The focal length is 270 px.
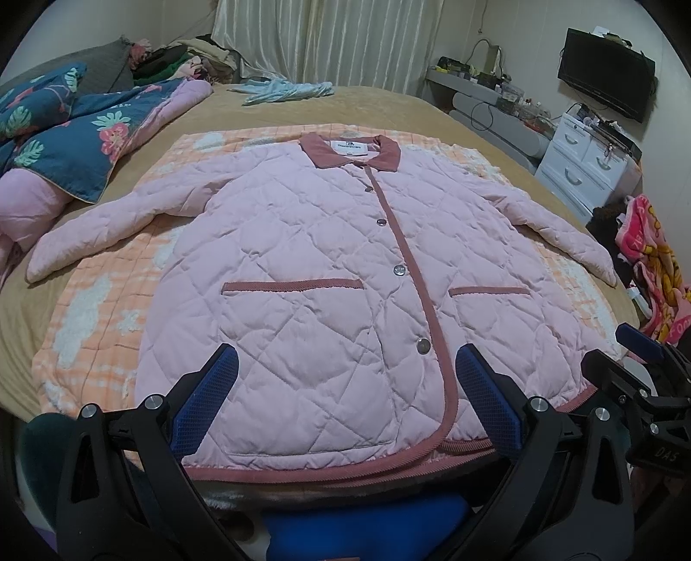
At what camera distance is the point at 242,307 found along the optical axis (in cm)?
23.1

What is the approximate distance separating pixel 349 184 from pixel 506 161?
0.759 metres

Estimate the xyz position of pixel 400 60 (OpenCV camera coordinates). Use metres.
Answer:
(0.585, -2.251, 2.081)

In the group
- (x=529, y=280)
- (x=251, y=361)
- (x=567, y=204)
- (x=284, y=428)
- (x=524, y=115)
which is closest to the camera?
(x=284, y=428)

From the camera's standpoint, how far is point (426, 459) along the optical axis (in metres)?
0.185

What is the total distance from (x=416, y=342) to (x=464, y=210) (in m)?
0.294

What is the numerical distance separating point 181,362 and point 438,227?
36.7cm

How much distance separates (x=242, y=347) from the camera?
20.6 cm

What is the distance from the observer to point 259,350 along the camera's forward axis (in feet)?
0.680

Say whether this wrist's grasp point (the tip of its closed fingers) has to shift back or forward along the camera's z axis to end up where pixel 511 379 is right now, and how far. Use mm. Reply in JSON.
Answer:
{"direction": "back", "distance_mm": 55}

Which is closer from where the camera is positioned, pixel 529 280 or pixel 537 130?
pixel 529 280

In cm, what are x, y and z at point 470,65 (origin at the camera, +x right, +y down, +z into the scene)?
(138.6, -232.8, 202.1)

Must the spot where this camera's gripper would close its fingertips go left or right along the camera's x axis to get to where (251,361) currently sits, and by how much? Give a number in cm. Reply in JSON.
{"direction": "left", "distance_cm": 7.7}

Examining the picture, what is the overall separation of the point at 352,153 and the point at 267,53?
7.924 ft

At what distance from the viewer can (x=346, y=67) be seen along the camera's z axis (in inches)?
83.10

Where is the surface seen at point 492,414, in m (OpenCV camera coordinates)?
(0.049, 0.047, 0.071)

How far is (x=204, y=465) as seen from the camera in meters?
0.146

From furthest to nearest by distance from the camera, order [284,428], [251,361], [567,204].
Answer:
[567,204]
[251,361]
[284,428]

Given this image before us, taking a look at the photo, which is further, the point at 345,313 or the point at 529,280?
the point at 529,280

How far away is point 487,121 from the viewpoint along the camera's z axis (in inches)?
62.04

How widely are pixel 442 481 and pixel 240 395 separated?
9.01 inches

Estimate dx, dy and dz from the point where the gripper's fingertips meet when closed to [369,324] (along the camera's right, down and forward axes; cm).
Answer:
(2.1, 1.0, 10.5)

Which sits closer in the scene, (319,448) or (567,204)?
(319,448)

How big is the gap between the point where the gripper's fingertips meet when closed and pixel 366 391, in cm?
9.0

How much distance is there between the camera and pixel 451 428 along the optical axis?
18.4cm

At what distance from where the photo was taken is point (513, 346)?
22.8cm

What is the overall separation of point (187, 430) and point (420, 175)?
53.6cm
